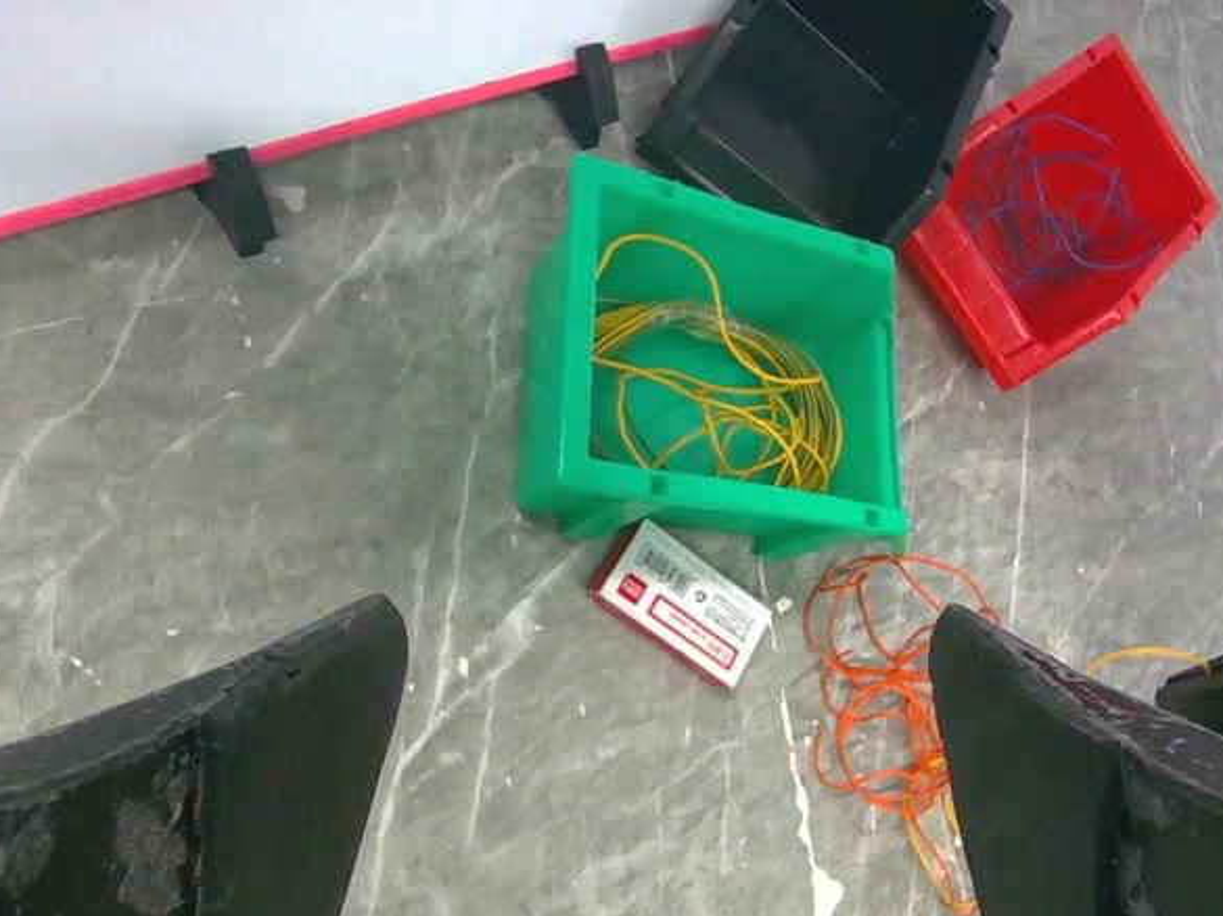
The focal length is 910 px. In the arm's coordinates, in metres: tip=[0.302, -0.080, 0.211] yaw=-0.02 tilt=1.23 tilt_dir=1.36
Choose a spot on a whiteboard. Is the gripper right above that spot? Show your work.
Whiteboard: pixel (3, 105)
Spot straight below the gripper: (410, 700)
Gap right in the image ~ -0.145 m
Gap up in the image ~ 0.161 m
Image right, in the arm's axes = (cos(yaw), sin(yaw)) = (cos(-0.02), sin(-0.02)) = (1.000, -0.020)
Image up, in the arm's axes = (-sin(yaw), cos(yaw)) = (0.020, 1.000)
Move = gap right * image right + gap up * image up = -0.145 * (1.000, -0.020) + 0.161 * (0.020, 1.000) = (-0.142, 0.164) m
New position = tip + move = (0.302, -0.080) + (-0.142, 0.164) = (0.160, 0.084) m
Distance to move = sqrt((-0.142)**2 + 0.164**2) = 0.217 m
Lined up (within 0.02 m)? 0.217 >= 0.02, so no
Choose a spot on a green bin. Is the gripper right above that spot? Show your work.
Green bin: pixel (803, 277)
Spot straight below the gripper: (410, 700)
Gap right in the image ~ 0.129 m
Gap up in the image ~ 0.177 m
Image right, in the arm's axes = (cos(yaw), sin(yaw)) = (cos(-0.02), sin(-0.02)) = (1.000, -0.020)
Image up, in the arm's axes = (-sin(yaw), cos(yaw)) = (0.020, 1.000)
Move = gap right * image right + gap up * image up = 0.129 * (1.000, -0.020) + 0.177 * (0.020, 1.000) = (0.133, 0.174) m
New position = tip + move = (0.302, -0.080) + (0.133, 0.174) = (0.435, 0.094) m
Distance to move = sqrt(0.133**2 + 0.174**2) = 0.219 m
Lined up (within 0.02 m)? 0.219 >= 0.02, so no
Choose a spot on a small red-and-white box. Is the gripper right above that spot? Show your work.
Small red-and-white box: pixel (661, 590)
Spot straight below the gripper: (410, 700)
Gap right in the image ~ 0.090 m
Gap up in the image ~ 0.047 m
Image right, in the arm's axes = (cos(yaw), sin(yaw)) = (cos(-0.02), sin(-0.02)) = (1.000, -0.020)
Image up, in the arm's axes = (-sin(yaw), cos(yaw)) = (0.020, 1.000)
Move = gap right * image right + gap up * image up = 0.090 * (1.000, -0.020) + 0.047 * (0.020, 1.000) = (0.091, 0.045) m
New position = tip + move = (0.302, -0.080) + (0.091, 0.045) = (0.393, -0.035) m
Distance to move = sqrt(0.091**2 + 0.045**2) = 0.102 m
Lined up (within 0.02 m)? 0.102 >= 0.02, so no
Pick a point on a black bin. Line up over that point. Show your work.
Black bin: pixel (816, 113)
Spot straight below the gripper: (410, 700)
Gap right in the image ~ 0.177 m
Gap up in the image ~ 0.319 m
Image right, in the arm's axes = (cos(yaw), sin(yaw)) = (cos(-0.02), sin(-0.02)) = (1.000, -0.020)
Image up, in the arm's axes = (-sin(yaw), cos(yaw)) = (0.020, 1.000)
Move = gap right * image right + gap up * image up = 0.177 * (1.000, -0.020) + 0.319 * (0.020, 1.000) = (0.183, 0.315) m
New position = tip + move = (0.302, -0.080) + (0.183, 0.315) = (0.485, 0.235) m
Distance to move = sqrt(0.183**2 + 0.315**2) = 0.364 m
Lined up to begin with (within 0.02 m)? 0.364 >= 0.02, so no
